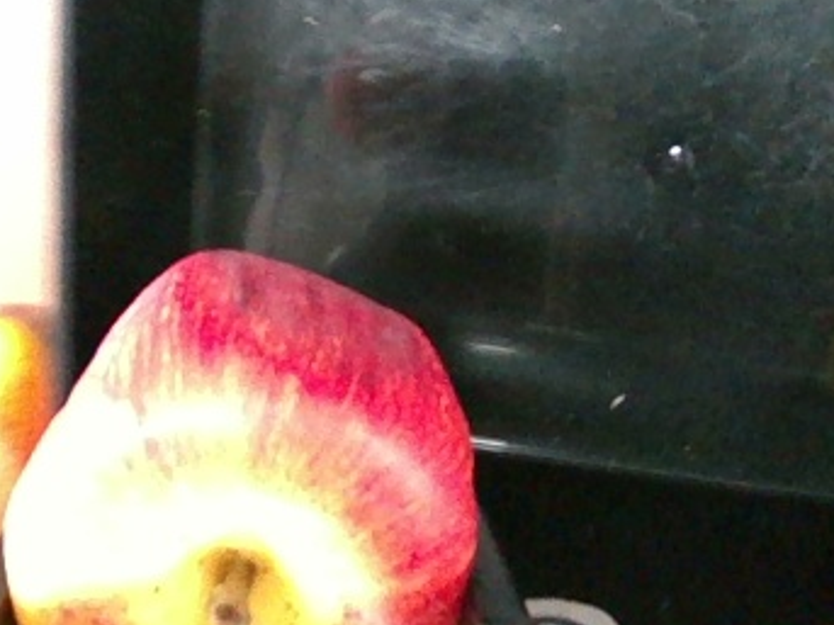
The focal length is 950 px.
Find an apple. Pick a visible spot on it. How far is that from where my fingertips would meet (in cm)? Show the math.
Where the fingertips would meet: pixel (252, 546), depth ≈ 16.4 cm
Apple: pixel (241, 531), depth ≈ 12.3 cm
Forward = object depth - fingertip depth = 12.3 - 16.4 = -4.1 cm
Right of the fingertips ≈ 0.1 cm
Down from the fingertips ≈ -1.8 cm
Total distance = √(forward² + right² + down²) = √((-4.1)² + 0.1² + (-1.8)²) = 4.5 cm
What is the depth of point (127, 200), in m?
0.247
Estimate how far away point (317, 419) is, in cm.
12.6
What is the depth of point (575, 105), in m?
0.286
